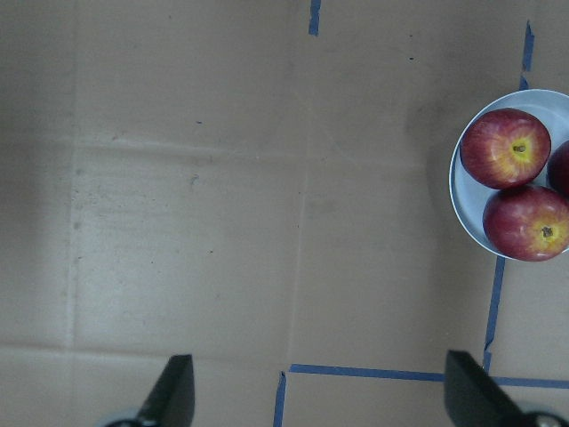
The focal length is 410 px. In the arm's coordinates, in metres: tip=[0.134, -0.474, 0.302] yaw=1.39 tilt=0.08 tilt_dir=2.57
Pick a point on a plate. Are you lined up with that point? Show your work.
Plate: at (548, 106)
Where the gripper would land: (290, 254)
Offset right in the picture ≈ 0.285 m
Offset up in the picture ≈ 0.158 m
Picture right, in the arm's axes = (cos(yaw), sin(yaw)) = (cos(1.39), sin(1.39)) = (0.180, 0.984)
Picture up, in the arm's axes = (-sin(yaw), cos(yaw)) = (-0.984, 0.180)
Move = offset right · picture right + offset up · picture up = 0.285 · (0.180, 0.984) + 0.158 · (-0.984, 0.180) = (-0.104, 0.309) m
New position = tip + move = (0.134, -0.474) + (-0.104, 0.309) = (0.030, -0.165) m
Length of the move = √((-0.104)² + 0.309²) = 0.326 m
Lined up (within 0.02 m)? 0.326 ≥ 0.02, so no
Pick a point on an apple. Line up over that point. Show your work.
Apple: at (507, 146)
Where the gripper would land: (290, 254)
Offset right in the picture ≈ 0.205 m
Offset up in the picture ≈ 0.108 m
Picture right, in the arm's axes = (cos(yaw), sin(yaw)) = (cos(1.39), sin(1.39)) = (0.180, 0.984)
Picture up, in the arm's axes = (-sin(yaw), cos(yaw)) = (-0.984, 0.180)
Move = offset right · picture right + offset up · picture up = 0.205 · (0.180, 0.984) + 0.108 · (-0.984, 0.180) = (-0.069, 0.221) m
New position = tip + move = (0.134, -0.474) + (-0.069, 0.221) = (0.065, -0.253) m
Length of the move = √((-0.069)² + 0.221²) = 0.232 m
Lined up before the move (within 0.02 m)? 0.232 ≥ 0.02, so no
